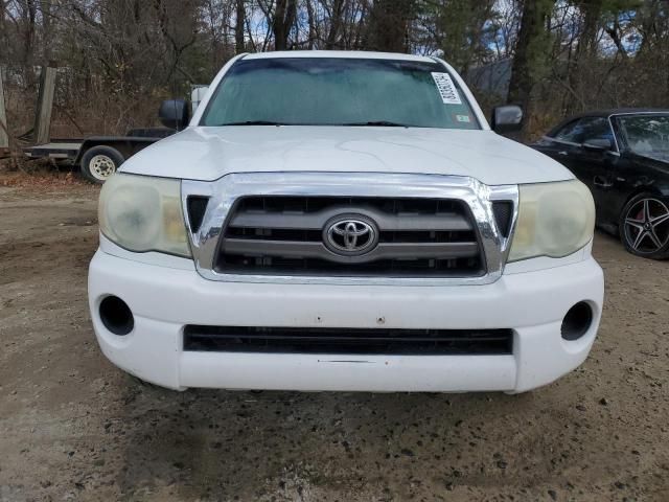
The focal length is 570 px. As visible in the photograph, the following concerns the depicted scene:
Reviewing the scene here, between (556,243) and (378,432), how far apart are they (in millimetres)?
1143

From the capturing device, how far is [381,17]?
16672 mm

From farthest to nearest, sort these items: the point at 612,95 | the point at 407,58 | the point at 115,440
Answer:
1. the point at 612,95
2. the point at 407,58
3. the point at 115,440

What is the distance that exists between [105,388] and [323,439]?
3.86 feet

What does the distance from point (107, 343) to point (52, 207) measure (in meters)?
6.75

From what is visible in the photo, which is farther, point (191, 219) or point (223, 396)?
point (223, 396)

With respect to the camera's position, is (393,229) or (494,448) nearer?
(393,229)

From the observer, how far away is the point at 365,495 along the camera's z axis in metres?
2.16

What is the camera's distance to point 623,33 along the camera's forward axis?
16.0 m

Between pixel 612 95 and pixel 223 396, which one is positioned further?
pixel 612 95

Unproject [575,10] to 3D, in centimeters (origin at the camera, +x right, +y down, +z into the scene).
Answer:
(630, -628, 1488)

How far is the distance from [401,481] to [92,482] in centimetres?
120

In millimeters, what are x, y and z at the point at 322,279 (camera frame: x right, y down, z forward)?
(-42, 100, 1981)

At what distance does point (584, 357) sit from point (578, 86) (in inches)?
654

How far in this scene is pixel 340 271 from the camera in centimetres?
201

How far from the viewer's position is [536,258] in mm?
2094

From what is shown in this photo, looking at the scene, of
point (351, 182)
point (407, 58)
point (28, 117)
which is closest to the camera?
point (351, 182)

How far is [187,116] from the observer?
388 cm

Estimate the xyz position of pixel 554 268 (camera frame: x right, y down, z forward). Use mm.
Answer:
(819, 64, 2117)

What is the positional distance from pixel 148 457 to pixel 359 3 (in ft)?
57.8

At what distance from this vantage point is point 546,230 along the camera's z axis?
211 centimetres

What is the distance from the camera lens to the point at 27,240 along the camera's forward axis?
19.7ft

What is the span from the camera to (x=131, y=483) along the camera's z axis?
7.20ft
